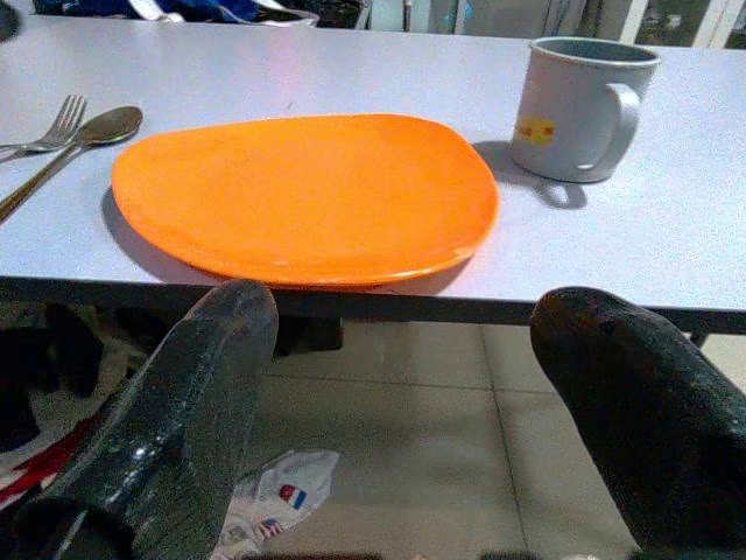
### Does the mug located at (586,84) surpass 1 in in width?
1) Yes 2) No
1

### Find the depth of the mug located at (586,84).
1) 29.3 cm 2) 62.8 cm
1

